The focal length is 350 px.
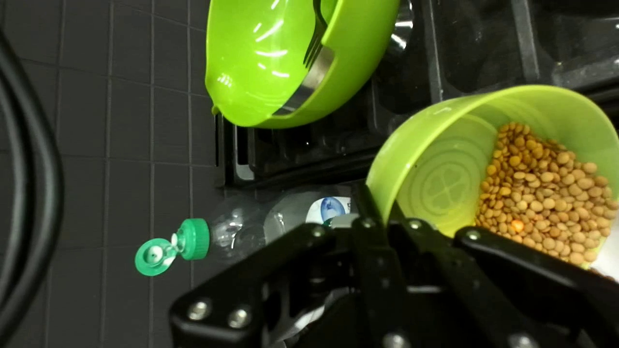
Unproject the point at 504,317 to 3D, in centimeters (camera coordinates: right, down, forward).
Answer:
(4.2, 3.1, 7.6)

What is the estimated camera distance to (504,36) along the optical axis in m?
0.285

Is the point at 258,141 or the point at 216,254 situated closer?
the point at 216,254

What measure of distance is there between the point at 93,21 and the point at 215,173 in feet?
0.766

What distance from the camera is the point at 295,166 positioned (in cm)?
39.2

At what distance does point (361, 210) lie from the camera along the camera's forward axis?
0.145m

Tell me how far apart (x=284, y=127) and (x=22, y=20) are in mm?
338

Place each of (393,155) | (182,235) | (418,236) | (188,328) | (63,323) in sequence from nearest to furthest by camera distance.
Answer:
(188,328), (418,236), (393,155), (182,235), (63,323)

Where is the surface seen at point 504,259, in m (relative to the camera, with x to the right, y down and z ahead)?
(0.060, 0.026, 0.109)

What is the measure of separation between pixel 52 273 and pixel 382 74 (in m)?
0.383

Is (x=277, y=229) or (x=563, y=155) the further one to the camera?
(x=277, y=229)

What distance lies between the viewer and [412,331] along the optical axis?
72mm

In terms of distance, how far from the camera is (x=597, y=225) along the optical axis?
17.3 cm

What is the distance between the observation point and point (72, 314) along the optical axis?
371 mm

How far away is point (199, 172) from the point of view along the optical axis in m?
0.480

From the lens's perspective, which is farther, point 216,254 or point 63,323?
point 63,323

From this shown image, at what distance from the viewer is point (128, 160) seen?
42.9 cm

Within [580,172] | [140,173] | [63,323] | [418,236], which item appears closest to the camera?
[418,236]

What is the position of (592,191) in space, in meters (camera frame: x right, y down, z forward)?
(0.139, 0.008, 0.175)

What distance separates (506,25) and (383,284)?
0.281 meters

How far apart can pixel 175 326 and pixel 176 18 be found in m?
0.515

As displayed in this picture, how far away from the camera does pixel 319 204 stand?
0.329m

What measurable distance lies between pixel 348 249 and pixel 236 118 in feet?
0.634
